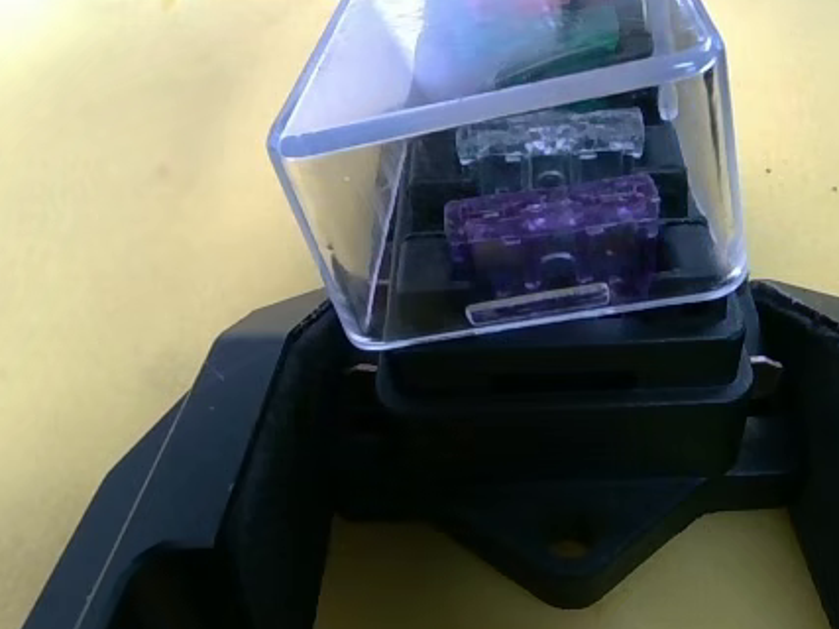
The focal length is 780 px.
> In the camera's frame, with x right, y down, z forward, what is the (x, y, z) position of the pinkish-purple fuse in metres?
[0.009, 0.000, 0.074]
